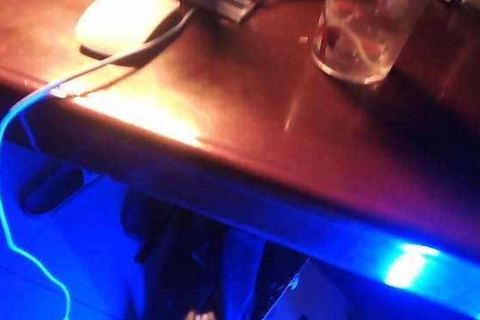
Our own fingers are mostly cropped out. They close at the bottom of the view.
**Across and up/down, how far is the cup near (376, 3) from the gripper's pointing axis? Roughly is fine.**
Go 109 mm right and 39 mm up.

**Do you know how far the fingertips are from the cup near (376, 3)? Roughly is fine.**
Something like 278 mm.

